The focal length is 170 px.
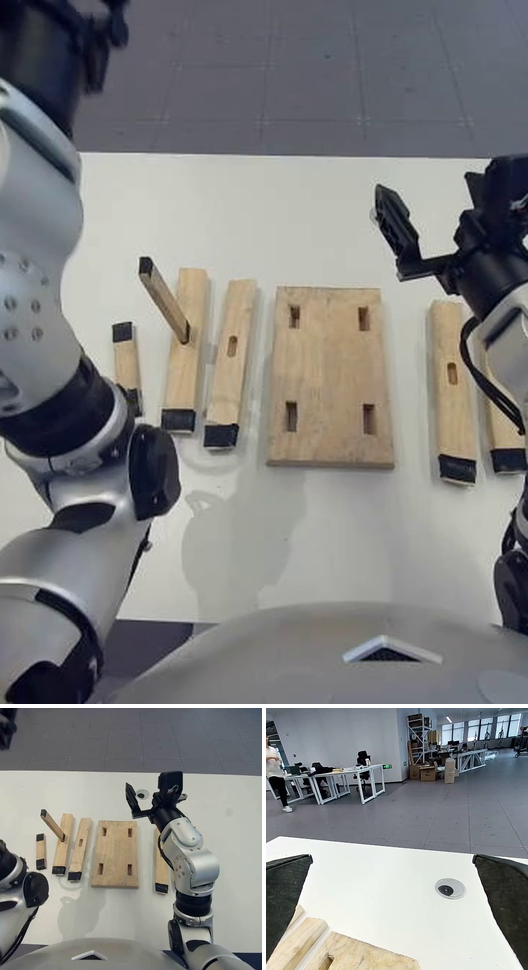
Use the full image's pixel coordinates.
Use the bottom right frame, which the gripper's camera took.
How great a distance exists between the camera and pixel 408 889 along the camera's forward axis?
1.099ft

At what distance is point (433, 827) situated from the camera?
2238mm

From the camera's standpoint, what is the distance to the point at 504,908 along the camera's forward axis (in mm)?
69

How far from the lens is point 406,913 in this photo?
286mm

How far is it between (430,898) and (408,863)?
0.12m

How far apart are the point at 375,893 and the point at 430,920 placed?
124mm

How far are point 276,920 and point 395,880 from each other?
0.31m

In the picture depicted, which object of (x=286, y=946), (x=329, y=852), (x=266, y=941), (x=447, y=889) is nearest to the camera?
(x=266, y=941)

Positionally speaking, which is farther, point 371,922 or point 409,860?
point 409,860

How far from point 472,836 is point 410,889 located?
1.80m

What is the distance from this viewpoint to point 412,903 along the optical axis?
30.5 cm

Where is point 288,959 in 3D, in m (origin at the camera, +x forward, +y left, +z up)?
(0.210, 0.148, -0.164)

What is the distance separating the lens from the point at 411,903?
1.001ft

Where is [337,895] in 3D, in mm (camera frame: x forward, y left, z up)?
(352, 129, -125)

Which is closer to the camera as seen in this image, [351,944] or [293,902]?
[293,902]

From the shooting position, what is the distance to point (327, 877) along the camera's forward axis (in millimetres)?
413

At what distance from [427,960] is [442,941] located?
3.5 centimetres

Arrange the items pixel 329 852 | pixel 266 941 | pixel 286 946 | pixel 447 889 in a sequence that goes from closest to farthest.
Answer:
1. pixel 266 941
2. pixel 286 946
3. pixel 447 889
4. pixel 329 852

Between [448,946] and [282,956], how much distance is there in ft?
0.76

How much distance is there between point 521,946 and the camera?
60mm

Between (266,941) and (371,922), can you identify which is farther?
(371,922)

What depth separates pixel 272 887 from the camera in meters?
0.07

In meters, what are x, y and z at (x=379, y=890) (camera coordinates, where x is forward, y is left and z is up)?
(0.345, 0.037, -0.110)
